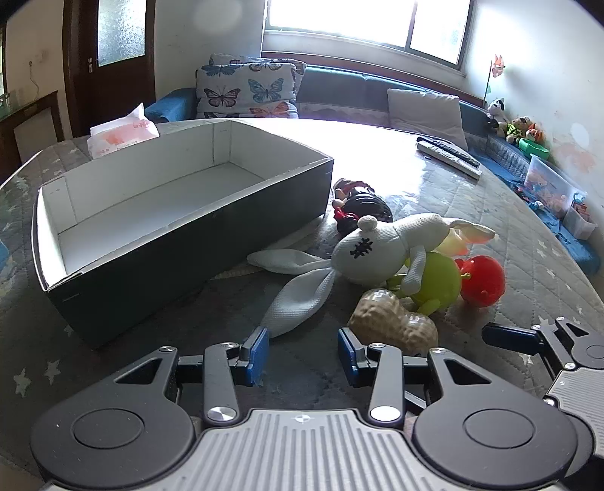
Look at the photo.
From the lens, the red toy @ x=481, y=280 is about 209 millimeters away.
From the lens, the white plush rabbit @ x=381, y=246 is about 205 millimeters away.
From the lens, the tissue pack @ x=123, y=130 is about 348 millimeters away.
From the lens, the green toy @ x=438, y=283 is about 202 millimeters away.
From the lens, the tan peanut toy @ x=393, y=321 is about 174 millimeters away.
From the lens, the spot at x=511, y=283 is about 270 millimeters away.
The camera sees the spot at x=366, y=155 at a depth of 473 millimeters.
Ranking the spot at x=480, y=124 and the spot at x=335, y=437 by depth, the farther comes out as the spot at x=480, y=124.
